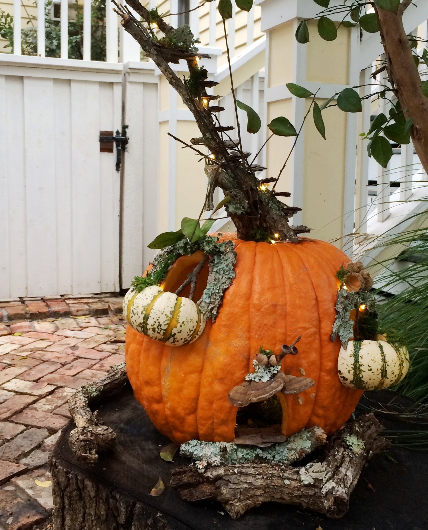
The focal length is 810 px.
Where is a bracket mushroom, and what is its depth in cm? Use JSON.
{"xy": [267, 388], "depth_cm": 99.6}
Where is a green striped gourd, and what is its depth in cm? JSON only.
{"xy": [163, 316], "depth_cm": 101.4}
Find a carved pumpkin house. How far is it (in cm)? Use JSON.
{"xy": [237, 339], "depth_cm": 105.5}
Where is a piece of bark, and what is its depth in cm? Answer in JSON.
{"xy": [290, 480], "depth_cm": 100.2}
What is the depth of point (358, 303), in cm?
108.3
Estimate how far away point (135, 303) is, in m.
1.042
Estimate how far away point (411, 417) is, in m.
1.268
